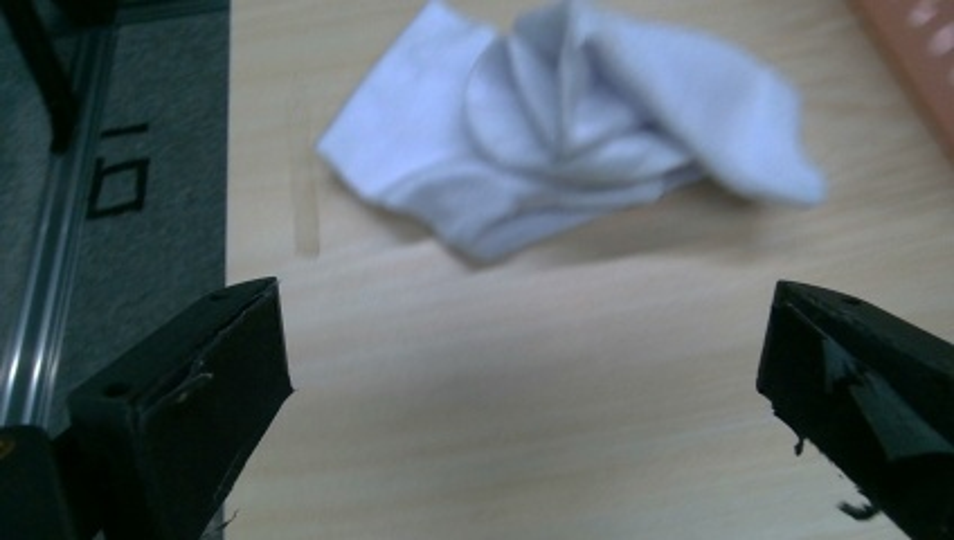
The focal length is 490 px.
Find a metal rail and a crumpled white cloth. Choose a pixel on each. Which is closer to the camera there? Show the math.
Metal rail: at (46, 259), depth ≈ 91.0 cm
Crumpled white cloth: at (563, 136), depth ≈ 16.5 cm
Compare the depths: 16.5 < 91.0
Answer: crumpled white cloth
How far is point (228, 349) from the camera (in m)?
0.07
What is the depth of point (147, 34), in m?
1.13
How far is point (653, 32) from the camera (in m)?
0.17
